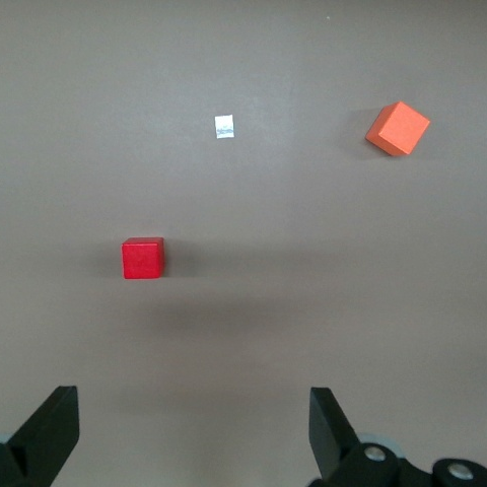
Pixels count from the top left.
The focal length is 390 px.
Input: A box must be placed so both the red cube near (x=143, y=260) and the small paper tag near (x=223, y=128) are to its right in the image. Which one should it sit just beside, the red cube near (x=143, y=260) or the small paper tag near (x=223, y=128)?
Output: the red cube
Input: With the origin at the small paper tag near (x=223, y=128) and x increasing to the right in the image, is the red cube near (x=143, y=260)'s x coordinate positive or negative?
Output: negative
